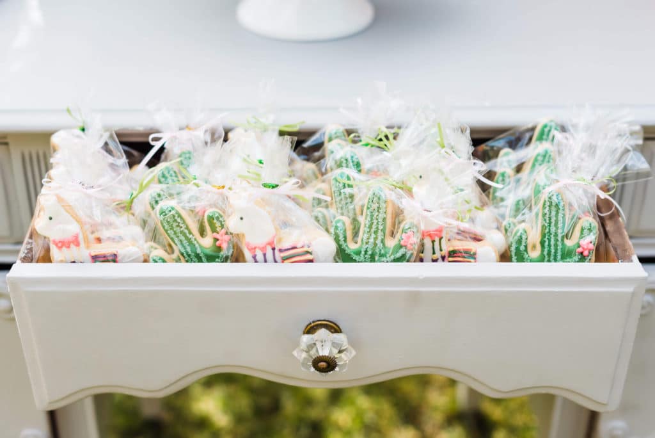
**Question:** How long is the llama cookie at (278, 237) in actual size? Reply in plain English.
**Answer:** Roughly 97 millimeters.

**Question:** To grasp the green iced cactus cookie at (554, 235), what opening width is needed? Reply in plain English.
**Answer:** 79 millimeters, roughly.

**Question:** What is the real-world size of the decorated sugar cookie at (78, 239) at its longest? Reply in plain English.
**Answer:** I'd say 99 millimeters.

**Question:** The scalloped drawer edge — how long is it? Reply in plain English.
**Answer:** Around 528 millimeters, longest side.

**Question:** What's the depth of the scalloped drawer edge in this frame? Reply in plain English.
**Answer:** Approximately 878 millimeters.

